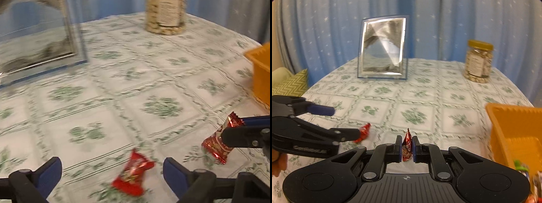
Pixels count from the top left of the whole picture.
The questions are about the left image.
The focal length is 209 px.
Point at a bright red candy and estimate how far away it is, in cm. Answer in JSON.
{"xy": [132, 178], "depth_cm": 17.1}
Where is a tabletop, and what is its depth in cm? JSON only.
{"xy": [90, 106], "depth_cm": 26.3}
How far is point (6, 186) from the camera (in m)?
0.084
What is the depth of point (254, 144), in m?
0.134
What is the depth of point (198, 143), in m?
0.209
